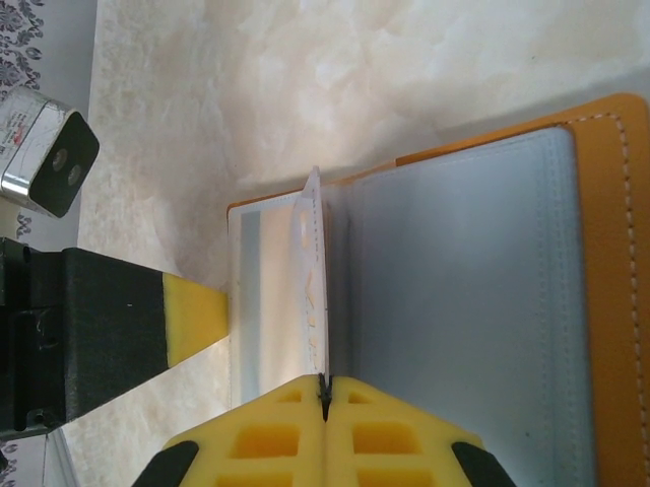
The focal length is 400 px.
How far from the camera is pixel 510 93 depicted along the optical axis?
10.0 cm

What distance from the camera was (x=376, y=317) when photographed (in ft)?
0.382

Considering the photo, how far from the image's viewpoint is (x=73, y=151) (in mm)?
172

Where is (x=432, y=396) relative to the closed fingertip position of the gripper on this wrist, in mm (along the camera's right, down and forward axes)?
(27, 3, 9)

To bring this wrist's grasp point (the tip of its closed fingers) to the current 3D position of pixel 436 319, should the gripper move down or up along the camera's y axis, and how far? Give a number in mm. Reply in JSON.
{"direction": "up", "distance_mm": 17}

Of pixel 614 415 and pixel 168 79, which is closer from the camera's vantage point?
pixel 614 415

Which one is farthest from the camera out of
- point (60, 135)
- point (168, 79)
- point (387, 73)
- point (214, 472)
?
point (168, 79)

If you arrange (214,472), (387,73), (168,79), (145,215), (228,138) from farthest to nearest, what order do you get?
(145,215) > (168,79) > (228,138) > (387,73) > (214,472)

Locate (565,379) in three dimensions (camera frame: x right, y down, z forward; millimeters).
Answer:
(49, 27, 81)

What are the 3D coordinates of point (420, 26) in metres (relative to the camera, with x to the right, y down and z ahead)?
(0.029, -0.067, 0.120)

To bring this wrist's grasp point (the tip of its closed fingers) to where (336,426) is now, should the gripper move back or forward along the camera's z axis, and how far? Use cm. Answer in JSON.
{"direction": "back", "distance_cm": 2.5}

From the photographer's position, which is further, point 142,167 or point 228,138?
point 142,167

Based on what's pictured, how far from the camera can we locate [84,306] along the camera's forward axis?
0.139 metres

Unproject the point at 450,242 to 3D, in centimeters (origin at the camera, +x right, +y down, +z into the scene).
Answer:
(3.1, -0.1, 9.9)

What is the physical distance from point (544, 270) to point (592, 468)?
3.9cm

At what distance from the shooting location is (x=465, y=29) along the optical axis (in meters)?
0.109

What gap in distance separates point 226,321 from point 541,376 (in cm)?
12.6

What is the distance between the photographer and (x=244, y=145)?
19.3 cm

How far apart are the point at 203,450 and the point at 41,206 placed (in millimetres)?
149

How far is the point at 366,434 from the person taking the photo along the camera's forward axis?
0.232 feet

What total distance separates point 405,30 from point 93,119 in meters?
0.399

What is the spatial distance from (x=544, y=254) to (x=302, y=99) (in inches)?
4.45

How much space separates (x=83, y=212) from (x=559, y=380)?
0.478m

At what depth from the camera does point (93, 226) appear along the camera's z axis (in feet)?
1.320

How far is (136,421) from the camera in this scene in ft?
0.986

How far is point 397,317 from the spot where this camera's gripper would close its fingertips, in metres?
0.030

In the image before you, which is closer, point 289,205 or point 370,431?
point 370,431
